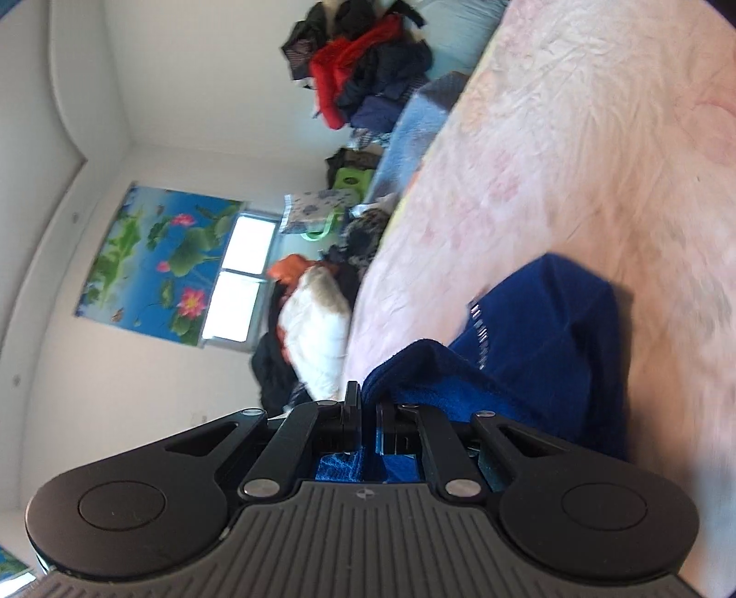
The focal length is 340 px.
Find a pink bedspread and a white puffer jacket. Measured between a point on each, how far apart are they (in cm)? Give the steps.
Pink bedspread: at (575, 139), depth ≈ 19.6 cm
White puffer jacket: at (318, 340), depth ≈ 83.8 cm
Offset across the image ≈ 33.8 cm
Depth offset = 83.8 - 19.6 = 64.2 cm
Total distance = √(offset across the image² + depth offset²) = √(33.8² + 64.2²) = 72.6 cm
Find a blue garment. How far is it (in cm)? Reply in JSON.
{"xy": [542, 340], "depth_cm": 17.5}
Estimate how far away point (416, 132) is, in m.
0.681
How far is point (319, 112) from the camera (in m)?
1.716
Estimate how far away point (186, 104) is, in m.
2.094
